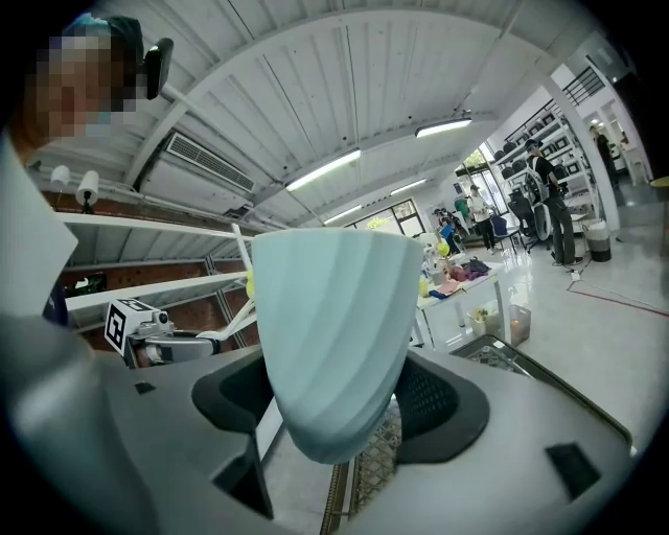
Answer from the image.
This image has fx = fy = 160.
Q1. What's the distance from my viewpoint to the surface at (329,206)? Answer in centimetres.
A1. The depth is 403.3 centimetres.

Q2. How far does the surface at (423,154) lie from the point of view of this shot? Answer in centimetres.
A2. Roughly 301.6 centimetres.

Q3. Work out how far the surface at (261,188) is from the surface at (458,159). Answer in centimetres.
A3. I'd say 509.8 centimetres.

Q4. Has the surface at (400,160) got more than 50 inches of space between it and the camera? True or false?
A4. True

